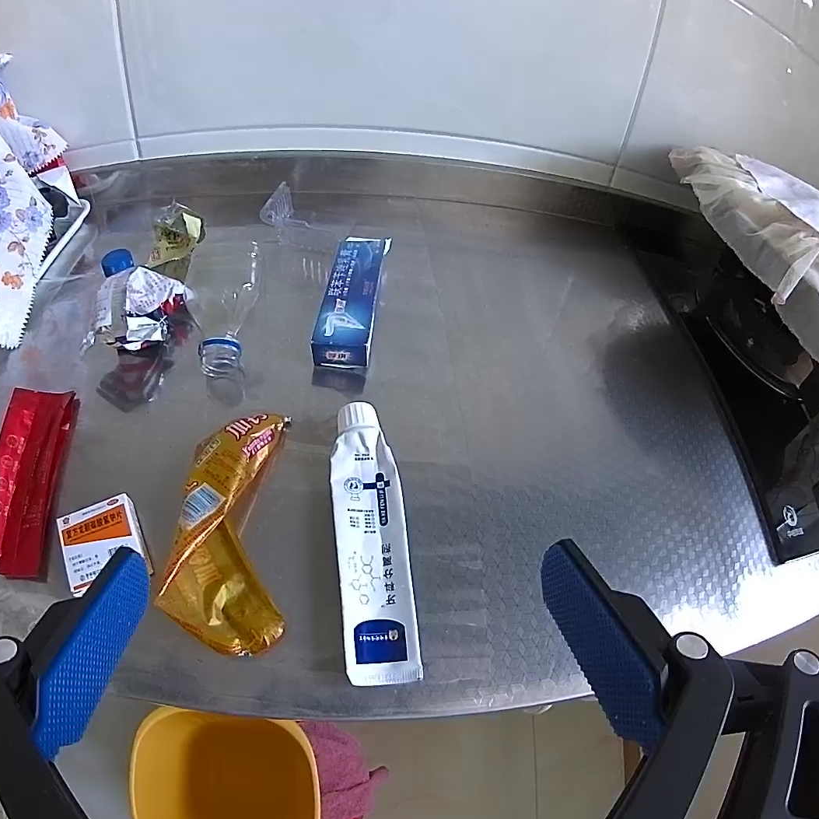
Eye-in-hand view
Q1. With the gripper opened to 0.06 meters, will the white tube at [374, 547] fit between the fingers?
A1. Yes.

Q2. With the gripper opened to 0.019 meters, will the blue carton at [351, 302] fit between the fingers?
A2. No.

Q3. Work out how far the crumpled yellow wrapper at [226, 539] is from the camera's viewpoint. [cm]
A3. Approximately 25.5 centimeters.

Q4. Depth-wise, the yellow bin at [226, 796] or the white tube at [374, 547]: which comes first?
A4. The white tube.

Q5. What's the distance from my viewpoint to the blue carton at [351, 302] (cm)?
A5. Approximately 35.1 centimeters.

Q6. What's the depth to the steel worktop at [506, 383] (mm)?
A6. Approximately 347 millimeters.

